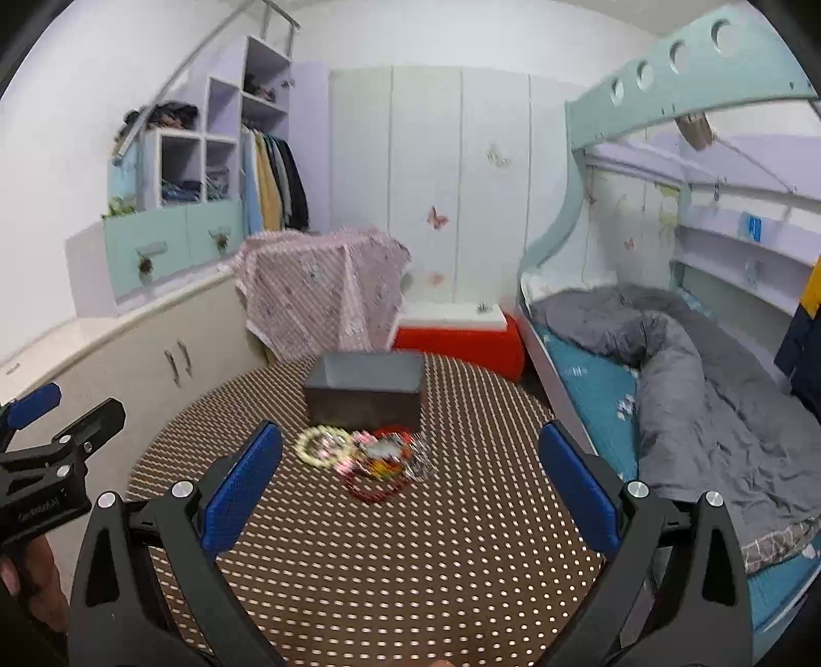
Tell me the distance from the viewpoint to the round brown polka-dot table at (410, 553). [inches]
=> Close to 8.8in.
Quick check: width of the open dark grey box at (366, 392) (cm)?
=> Around 14.1cm across.
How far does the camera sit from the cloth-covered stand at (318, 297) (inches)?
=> It's roughly 45.6in from the lens.
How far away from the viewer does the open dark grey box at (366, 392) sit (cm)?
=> I'd estimate 35.2cm.
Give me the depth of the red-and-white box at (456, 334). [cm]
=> Looks like 157.3cm.
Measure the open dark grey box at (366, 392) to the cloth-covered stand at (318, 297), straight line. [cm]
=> Just about 88.1cm.
